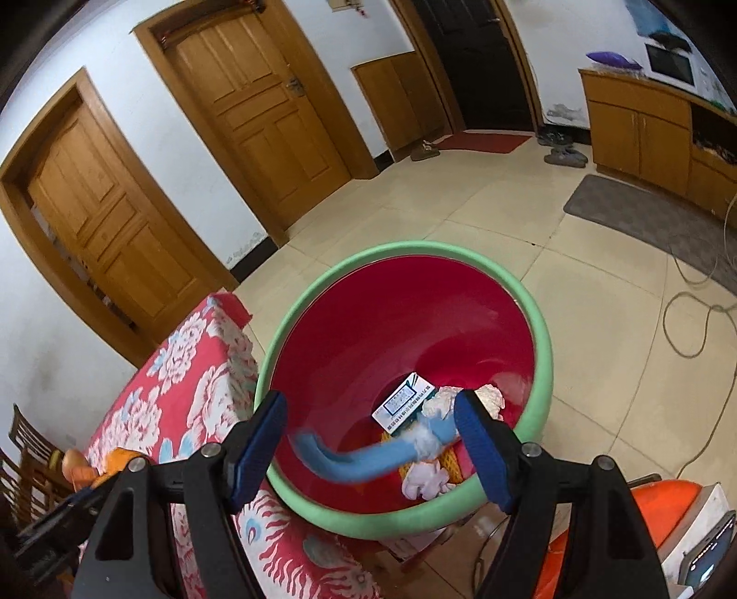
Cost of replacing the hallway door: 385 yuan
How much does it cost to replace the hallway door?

385 yuan

For this image, determine the depth of the surface at <417, 167>.

Approximately 180.2 cm

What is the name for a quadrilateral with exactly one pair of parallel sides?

It is called a trapezoid, or a trapezium in British English.

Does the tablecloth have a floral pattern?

Yes, the tablecloth is decorated with flowers.

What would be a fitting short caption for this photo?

A gripper reaches over a round bin holding a few discarded items in a tiled room.

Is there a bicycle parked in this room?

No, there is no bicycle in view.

The surface at <445, 364> closer than 20 cm to the lens? Answer yes or no.

No

What's the distance from my viewpoint to the green-rimmed red plastic bin seen at <537, 323>?

Approximately 15.6 cm

